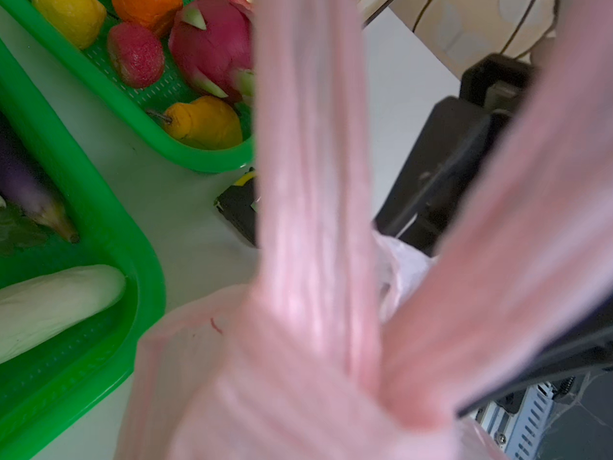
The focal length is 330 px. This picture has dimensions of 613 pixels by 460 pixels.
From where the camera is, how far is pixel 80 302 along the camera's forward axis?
0.249m

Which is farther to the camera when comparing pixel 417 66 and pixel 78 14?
pixel 417 66

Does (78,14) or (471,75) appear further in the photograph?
(78,14)

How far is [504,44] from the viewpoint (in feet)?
1.719

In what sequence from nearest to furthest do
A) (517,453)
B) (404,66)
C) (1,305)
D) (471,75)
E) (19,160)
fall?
(471,75), (1,305), (19,160), (517,453), (404,66)

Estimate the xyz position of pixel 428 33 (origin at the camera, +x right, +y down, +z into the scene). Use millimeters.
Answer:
(214, -321, 582)

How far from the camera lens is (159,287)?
0.746 feet

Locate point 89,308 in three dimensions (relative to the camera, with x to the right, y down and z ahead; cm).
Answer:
(-17.3, 5.9, 25.4)

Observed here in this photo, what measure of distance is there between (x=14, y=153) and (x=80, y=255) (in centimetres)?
9.4

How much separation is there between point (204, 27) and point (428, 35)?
447mm

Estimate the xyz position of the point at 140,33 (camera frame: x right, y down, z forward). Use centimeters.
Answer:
(-16.2, -17.8, 31.8)

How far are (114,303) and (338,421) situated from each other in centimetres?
26.6

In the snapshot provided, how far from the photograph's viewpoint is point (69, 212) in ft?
0.946

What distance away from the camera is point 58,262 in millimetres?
290

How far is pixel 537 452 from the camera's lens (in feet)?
1.270

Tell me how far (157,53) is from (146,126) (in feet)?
0.392

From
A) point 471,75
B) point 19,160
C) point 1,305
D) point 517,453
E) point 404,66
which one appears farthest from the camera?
point 404,66

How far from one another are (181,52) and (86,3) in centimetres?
10.6

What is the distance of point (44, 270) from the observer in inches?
11.23

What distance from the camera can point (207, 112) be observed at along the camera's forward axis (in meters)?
0.300

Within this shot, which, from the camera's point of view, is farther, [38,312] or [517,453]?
[517,453]

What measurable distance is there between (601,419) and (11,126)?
73.5 cm

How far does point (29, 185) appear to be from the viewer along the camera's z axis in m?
0.273
